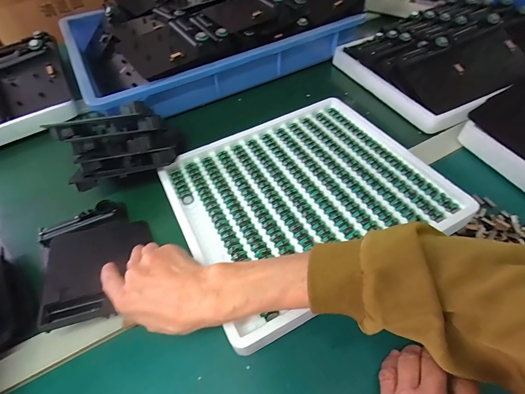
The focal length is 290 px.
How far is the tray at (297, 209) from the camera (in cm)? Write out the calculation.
Endpoints: (227, 341), (471, 197)
Physical span: about 38.4 cm
Span in pixels = sqrt((471 - 227)^2 + (341 - 197)^2) = 283 px
Depth = focal length * physical span / span in pixels = 290 * 38.4 / 283 = 39.3 cm
